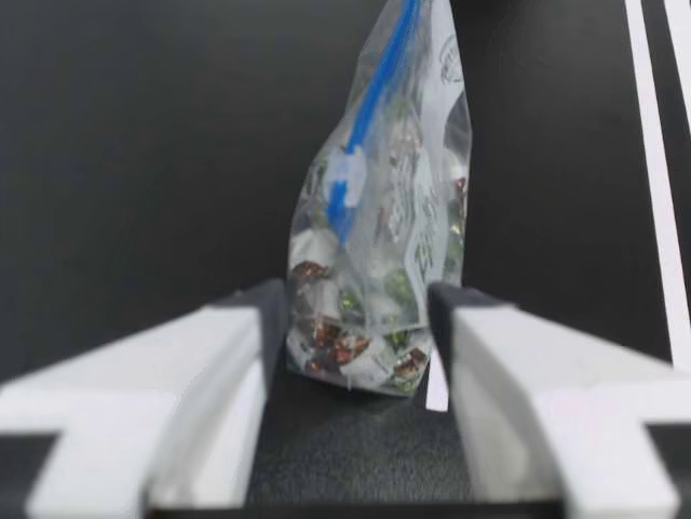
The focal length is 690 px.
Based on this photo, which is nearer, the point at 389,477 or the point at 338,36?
the point at 389,477

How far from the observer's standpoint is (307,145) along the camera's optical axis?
0.370 m

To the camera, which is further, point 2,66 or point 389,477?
point 2,66

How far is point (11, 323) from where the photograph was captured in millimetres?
301

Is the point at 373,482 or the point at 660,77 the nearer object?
the point at 373,482

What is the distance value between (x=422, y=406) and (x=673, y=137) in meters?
0.233

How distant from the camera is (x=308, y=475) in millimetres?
273

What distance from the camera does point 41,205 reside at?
13.27 inches

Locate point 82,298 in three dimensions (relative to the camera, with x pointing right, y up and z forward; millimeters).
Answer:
(-129, -20, 312)

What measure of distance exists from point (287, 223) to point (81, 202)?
0.102m

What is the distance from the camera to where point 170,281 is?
0.320 m

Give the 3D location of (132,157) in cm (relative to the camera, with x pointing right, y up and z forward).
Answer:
(-12.2, 5.1, 35.8)

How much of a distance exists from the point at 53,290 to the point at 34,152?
8.5 centimetres

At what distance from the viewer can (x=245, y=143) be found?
0.368m

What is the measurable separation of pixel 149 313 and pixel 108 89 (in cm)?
14.6

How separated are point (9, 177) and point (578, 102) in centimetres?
32.1

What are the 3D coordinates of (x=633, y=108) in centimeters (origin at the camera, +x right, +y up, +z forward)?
(16.2, 9.0, 41.8)

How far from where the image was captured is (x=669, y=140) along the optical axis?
1.320ft

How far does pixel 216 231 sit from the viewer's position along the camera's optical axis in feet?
1.105

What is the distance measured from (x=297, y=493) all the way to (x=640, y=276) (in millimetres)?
205

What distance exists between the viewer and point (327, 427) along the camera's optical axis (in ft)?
0.934
